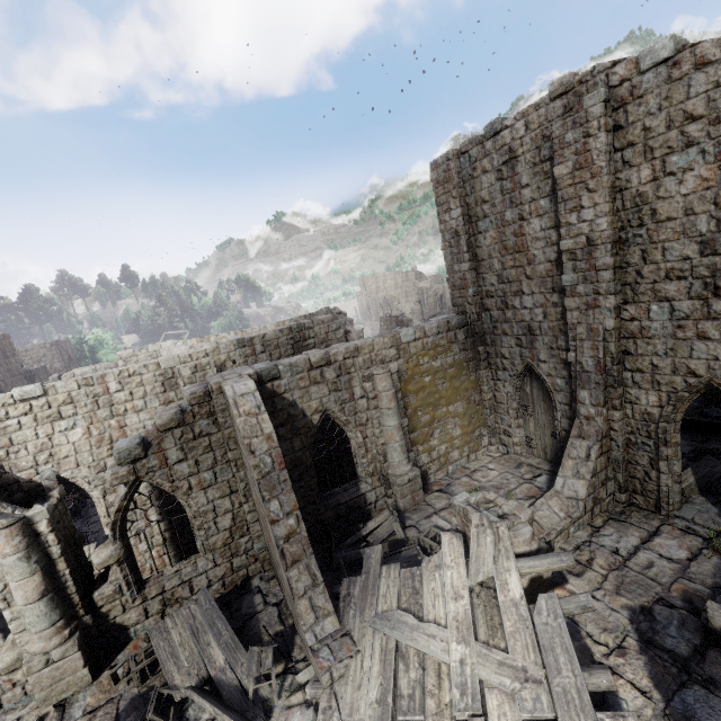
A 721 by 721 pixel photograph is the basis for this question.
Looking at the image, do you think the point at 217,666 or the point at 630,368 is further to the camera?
the point at 630,368

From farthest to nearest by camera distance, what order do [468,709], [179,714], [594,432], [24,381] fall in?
[24,381]
[594,432]
[179,714]
[468,709]

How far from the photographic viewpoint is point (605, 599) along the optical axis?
317 inches

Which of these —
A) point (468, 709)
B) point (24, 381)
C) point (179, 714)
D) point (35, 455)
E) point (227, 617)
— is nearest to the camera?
point (468, 709)

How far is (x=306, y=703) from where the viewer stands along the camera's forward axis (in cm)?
684

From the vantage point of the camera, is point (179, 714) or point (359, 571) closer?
point (179, 714)

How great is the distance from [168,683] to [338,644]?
3941 millimetres

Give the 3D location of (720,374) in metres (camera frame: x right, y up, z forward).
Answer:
(8.37, -0.33, 8.38)

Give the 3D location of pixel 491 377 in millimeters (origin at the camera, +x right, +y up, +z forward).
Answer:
(5356, -713, 14711)

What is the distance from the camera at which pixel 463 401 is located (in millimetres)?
14469

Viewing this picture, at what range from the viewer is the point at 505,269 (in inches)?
501

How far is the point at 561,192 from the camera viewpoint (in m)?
9.99

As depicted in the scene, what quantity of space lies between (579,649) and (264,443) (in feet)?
25.2

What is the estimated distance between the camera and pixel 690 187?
315 inches

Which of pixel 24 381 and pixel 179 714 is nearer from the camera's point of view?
pixel 179 714

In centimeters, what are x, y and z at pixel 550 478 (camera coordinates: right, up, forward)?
(676, -419, 1284)

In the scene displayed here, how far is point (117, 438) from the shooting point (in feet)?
40.2

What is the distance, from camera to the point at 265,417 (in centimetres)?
857

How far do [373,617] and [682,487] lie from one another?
10.1 meters

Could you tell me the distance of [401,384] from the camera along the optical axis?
12938 mm

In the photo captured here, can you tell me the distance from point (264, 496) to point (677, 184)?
38.2 ft

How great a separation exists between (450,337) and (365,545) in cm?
789

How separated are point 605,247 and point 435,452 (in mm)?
8688
